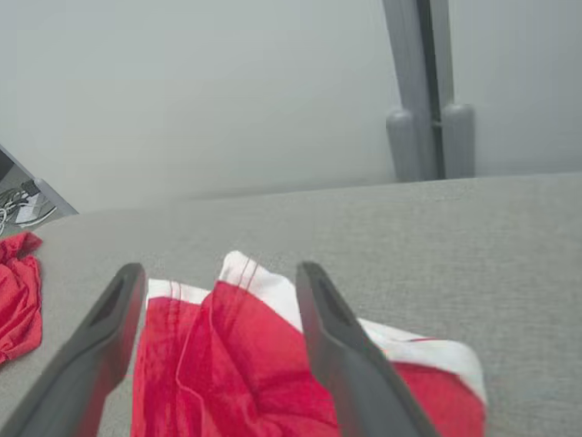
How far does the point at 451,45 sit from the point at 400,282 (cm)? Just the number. 37.2
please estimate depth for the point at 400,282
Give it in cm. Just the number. 25.7
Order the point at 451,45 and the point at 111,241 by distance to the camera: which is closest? point at 111,241
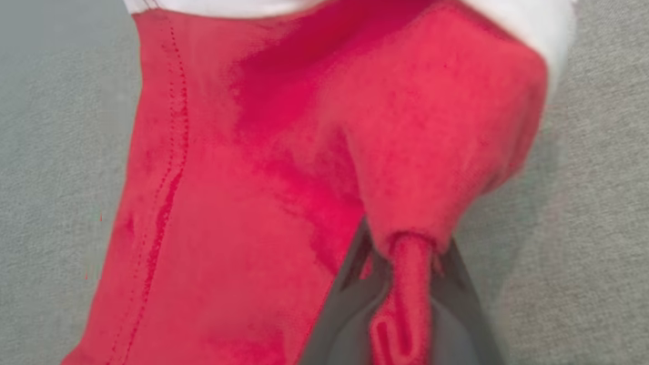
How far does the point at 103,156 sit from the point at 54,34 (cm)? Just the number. 15.8
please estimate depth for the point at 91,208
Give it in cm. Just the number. 24.0
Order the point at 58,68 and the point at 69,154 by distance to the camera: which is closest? point at 69,154
